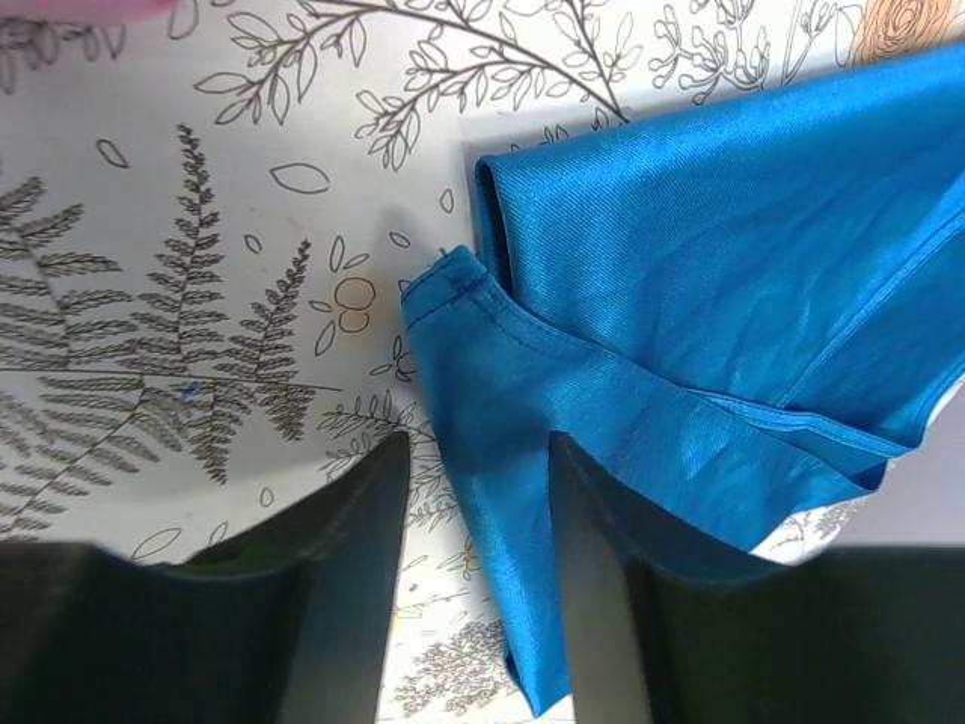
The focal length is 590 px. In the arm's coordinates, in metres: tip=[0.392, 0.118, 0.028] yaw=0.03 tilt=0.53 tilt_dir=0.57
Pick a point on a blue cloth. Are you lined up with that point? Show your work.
Blue cloth: at (715, 293)
Where the gripper would land: (477, 444)
Gap right in the image ~ 0.082 m
Gap up in the image ~ 0.021 m
Image right, in the arm's axes = (cos(yaw), sin(yaw)) = (cos(0.03), sin(0.03)) = (1.000, 0.030)
Image up, in the arm's axes = (-sin(yaw), cos(yaw)) = (-0.030, 1.000)
Move = gap right * image right + gap up * image up = 0.082 * (1.000, 0.030) + 0.021 * (-0.030, 1.000) = (0.081, 0.023) m
Target = tip + move = (0.392, 0.118) + (0.081, 0.023) = (0.473, 0.141) m
Length of the move = sqrt(0.081**2 + 0.023**2) = 0.084 m
Lined up (within 0.02 m)? 0.084 >= 0.02, so no
